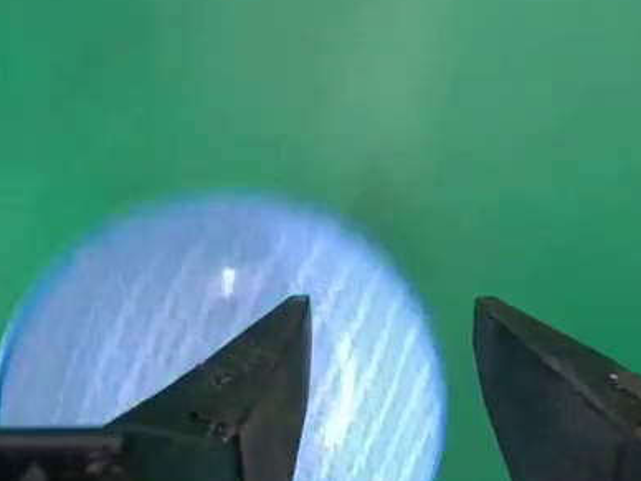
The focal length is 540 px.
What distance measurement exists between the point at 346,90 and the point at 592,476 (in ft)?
0.53

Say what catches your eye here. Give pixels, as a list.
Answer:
- light blue bowl (225, 333)

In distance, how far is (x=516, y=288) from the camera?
0.21 metres

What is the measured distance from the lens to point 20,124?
0.633 ft

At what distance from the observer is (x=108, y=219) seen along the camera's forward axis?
7.74 inches

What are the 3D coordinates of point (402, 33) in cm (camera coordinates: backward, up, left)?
(-19.8, 7.8, -3.1)

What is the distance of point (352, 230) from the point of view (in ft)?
0.67

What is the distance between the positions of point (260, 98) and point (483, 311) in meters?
0.13

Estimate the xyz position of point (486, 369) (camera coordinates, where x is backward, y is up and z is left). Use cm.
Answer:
(-9.6, -2.3, -3.0)

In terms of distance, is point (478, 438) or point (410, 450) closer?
point (410, 450)

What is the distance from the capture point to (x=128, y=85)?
0.19 meters

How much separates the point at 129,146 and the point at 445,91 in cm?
11.9

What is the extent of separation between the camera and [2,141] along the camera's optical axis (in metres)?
0.19

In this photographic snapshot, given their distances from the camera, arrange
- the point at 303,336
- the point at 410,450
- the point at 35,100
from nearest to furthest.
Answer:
the point at 303,336 < the point at 410,450 < the point at 35,100

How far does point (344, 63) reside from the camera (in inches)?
7.80

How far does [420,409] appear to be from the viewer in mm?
162

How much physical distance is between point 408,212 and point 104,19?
131 millimetres
